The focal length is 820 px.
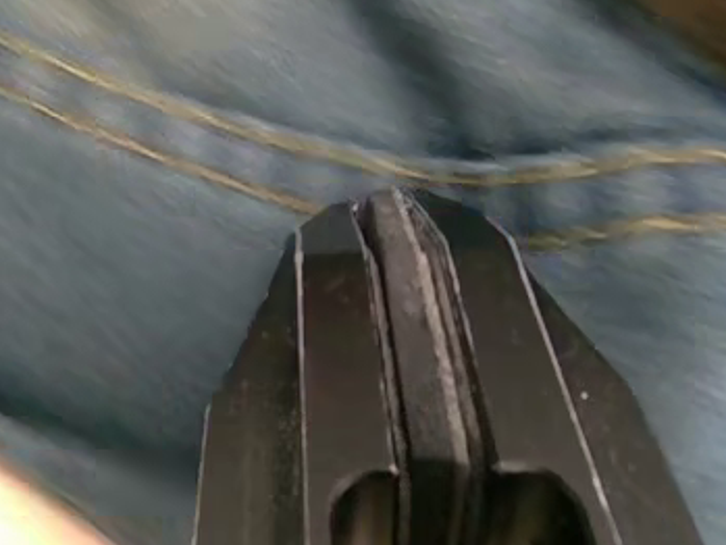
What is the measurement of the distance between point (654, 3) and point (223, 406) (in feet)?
0.22

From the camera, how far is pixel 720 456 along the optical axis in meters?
0.09

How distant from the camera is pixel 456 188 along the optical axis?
0.317ft

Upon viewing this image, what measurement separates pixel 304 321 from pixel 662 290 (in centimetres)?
4.3

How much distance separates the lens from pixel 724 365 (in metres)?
0.09

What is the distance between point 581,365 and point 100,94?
0.07 meters

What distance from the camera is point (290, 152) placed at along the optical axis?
0.10m

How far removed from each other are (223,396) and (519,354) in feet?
0.08

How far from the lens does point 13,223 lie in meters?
0.10

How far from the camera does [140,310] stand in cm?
9.7

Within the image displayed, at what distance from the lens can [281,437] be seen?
0.06 m

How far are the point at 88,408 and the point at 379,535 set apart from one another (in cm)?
5.3

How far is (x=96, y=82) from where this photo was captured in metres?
0.10

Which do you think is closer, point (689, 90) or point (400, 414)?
point (400, 414)

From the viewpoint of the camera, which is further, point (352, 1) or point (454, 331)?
point (352, 1)

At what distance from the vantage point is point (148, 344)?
9.7 cm

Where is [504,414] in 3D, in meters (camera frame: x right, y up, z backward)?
(0.010, -0.010, -0.062)

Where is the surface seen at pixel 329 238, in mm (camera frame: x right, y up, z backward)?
(-3, 3, -79)

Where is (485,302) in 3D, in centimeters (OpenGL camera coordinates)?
(1.0, -0.2, -7.1)

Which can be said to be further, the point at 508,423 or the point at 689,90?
the point at 689,90

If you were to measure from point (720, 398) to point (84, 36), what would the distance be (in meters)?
0.08
